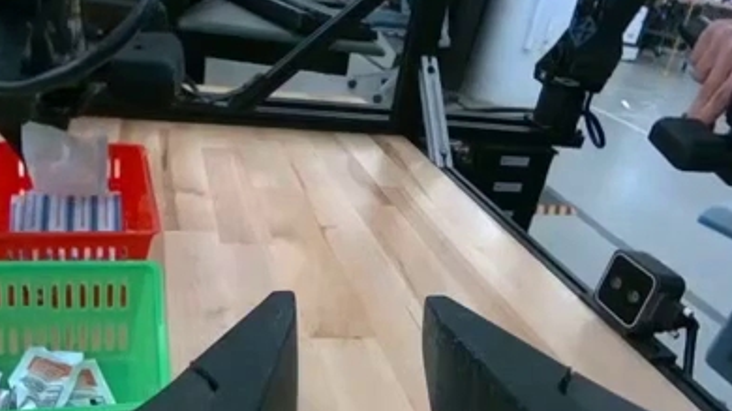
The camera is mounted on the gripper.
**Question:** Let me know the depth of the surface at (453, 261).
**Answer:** 50.3 cm

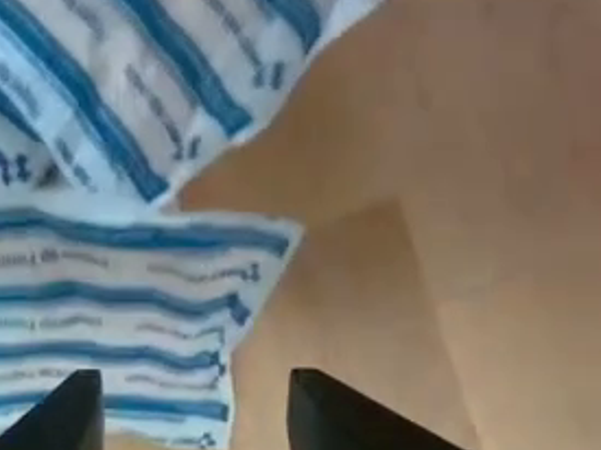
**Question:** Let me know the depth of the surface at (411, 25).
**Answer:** 12.1 cm

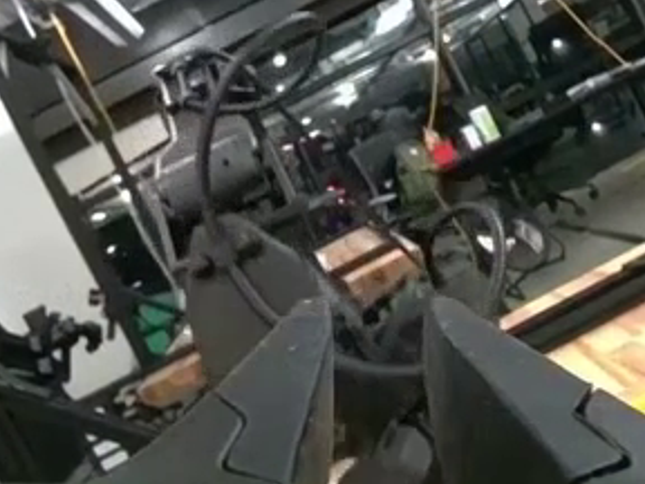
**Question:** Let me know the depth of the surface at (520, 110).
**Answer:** 452.1 cm

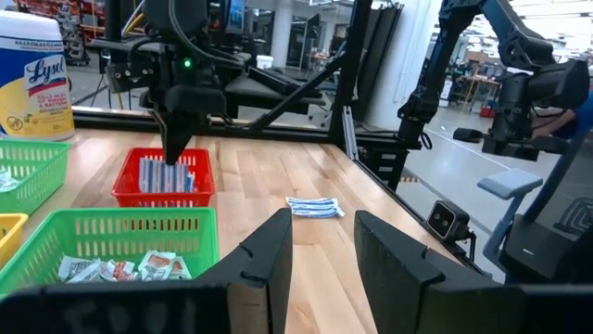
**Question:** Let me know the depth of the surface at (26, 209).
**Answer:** 34.3 cm

